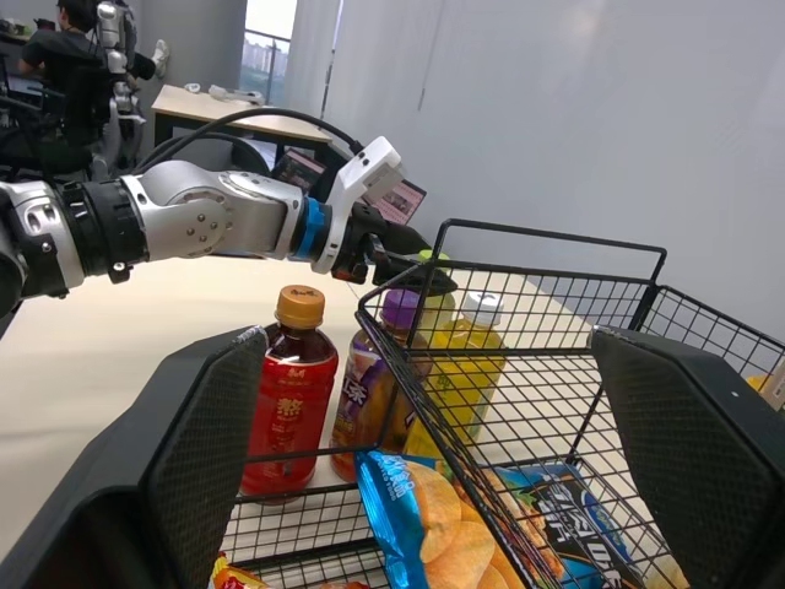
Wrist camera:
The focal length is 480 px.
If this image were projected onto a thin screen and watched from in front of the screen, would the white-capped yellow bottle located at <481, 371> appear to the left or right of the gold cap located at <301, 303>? Right.
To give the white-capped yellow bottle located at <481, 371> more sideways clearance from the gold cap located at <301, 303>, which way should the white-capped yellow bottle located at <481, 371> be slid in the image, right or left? Right.
